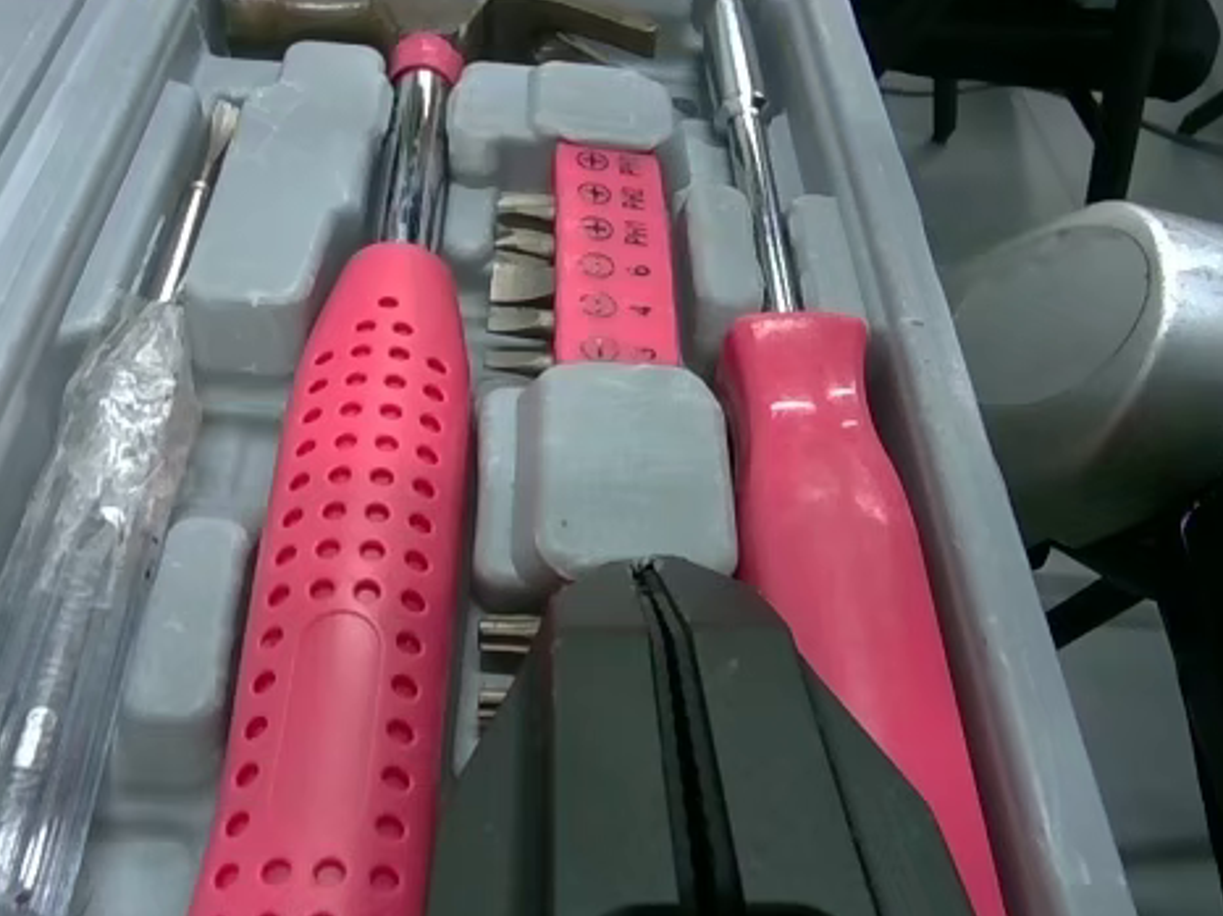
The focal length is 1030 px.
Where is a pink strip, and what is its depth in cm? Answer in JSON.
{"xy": [618, 245], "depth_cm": 14.4}
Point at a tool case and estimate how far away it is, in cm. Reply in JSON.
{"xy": [898, 271], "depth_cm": 14.3}
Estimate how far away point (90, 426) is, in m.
0.117
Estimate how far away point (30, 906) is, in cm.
8.8
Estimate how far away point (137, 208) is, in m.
0.135
